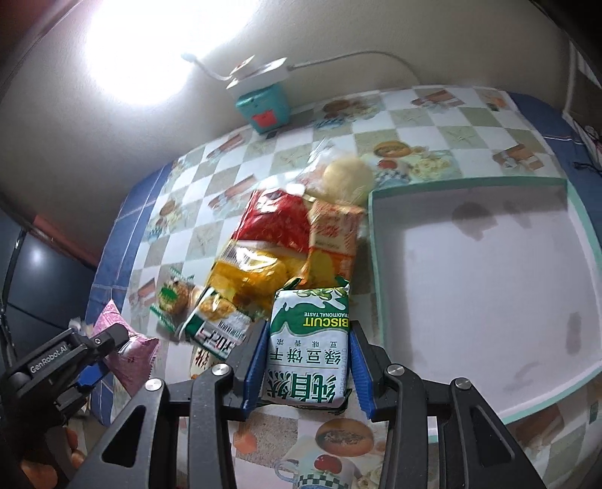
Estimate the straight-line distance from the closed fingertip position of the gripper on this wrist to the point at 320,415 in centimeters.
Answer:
11.3

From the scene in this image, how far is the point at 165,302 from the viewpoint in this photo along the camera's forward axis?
27.6cm

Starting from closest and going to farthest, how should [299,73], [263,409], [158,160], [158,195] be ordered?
[263,409], [299,73], [158,195], [158,160]

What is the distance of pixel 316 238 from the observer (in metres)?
0.196

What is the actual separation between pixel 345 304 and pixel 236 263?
15.1cm

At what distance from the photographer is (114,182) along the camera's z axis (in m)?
0.566

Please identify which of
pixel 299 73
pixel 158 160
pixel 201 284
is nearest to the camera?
pixel 201 284

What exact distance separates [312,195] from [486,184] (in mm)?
196

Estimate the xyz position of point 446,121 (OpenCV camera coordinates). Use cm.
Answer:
(22.3, -22.7, 26.1)

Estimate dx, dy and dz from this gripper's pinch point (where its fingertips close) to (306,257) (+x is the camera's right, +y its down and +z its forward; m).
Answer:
(0.000, -0.044, 0.112)

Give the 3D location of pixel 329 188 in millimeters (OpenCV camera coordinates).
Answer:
(26, -83, 240)

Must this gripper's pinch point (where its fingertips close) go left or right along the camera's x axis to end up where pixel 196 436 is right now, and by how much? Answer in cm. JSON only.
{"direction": "left", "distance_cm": 2.9}

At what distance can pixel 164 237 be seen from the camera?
0.374 meters

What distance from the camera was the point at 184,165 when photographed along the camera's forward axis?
0.474m

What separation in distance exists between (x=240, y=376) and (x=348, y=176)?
217 millimetres

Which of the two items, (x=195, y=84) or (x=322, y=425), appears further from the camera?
(x=195, y=84)

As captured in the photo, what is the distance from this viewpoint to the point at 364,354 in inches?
3.37

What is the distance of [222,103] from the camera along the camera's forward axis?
390 millimetres

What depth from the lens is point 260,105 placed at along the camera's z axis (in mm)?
334

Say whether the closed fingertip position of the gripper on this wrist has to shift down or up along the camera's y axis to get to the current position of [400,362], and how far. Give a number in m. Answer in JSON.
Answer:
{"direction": "down", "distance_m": 0.047}

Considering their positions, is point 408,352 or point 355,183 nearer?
point 408,352

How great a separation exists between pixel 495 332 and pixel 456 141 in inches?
10.15

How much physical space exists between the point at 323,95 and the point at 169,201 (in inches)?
15.48

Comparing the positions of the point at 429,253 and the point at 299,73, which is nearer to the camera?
the point at 429,253

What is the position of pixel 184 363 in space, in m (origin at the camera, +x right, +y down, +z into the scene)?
(-0.157, 0.127, 0.252)

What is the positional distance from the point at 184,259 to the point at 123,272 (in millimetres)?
230

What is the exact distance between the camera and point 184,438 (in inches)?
7.91
